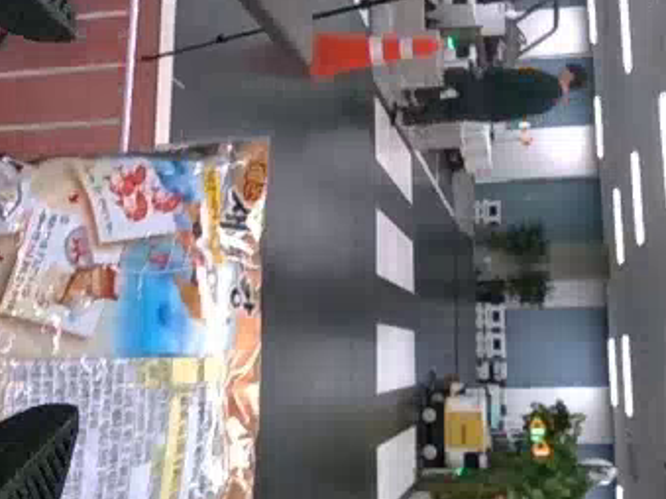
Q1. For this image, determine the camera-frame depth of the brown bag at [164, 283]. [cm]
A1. About 29.5 centimetres

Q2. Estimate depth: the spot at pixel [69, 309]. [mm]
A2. About 277 millimetres

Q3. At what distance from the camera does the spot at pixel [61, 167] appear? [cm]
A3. About 28.9 centimetres

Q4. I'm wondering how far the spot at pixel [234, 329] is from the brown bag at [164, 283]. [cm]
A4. About 4.0 centimetres

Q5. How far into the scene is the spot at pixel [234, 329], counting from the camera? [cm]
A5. About 32.1 centimetres

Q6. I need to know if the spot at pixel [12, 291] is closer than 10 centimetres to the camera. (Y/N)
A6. N

